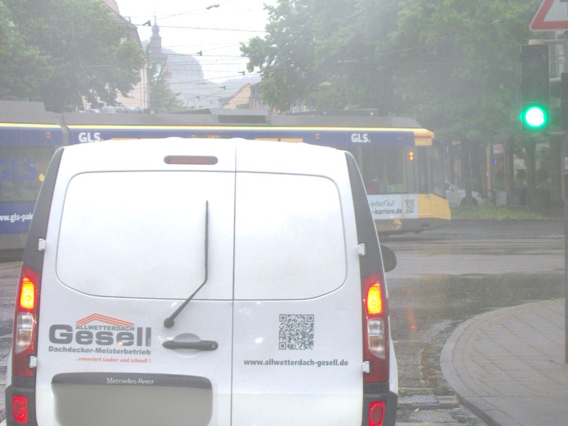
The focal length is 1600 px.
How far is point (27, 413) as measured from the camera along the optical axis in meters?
6.90

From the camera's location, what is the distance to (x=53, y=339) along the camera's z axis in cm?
689

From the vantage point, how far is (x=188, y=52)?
6.88 meters

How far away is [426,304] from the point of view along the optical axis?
6.82 m

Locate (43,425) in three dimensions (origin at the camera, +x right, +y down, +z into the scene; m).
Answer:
(-1.02, 0.89, 6.76)

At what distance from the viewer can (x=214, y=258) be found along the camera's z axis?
684cm

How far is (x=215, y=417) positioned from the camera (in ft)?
22.4

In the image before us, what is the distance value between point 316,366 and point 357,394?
0.21 metres

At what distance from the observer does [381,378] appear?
6.88 m

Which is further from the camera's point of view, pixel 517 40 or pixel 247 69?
pixel 517 40

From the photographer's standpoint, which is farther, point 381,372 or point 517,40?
point 517,40

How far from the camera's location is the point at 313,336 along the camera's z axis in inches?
270

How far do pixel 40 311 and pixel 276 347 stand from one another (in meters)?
1.03

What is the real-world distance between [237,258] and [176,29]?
101 cm

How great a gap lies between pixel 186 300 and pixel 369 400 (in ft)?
2.92

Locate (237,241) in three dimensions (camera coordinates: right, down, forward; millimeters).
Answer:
(-200, 122, 6857)

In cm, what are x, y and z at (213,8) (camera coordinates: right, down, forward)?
(-30, -87, 683)

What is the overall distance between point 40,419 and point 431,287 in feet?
5.84

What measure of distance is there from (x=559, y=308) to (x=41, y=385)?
1436cm

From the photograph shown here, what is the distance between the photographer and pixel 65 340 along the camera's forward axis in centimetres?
681
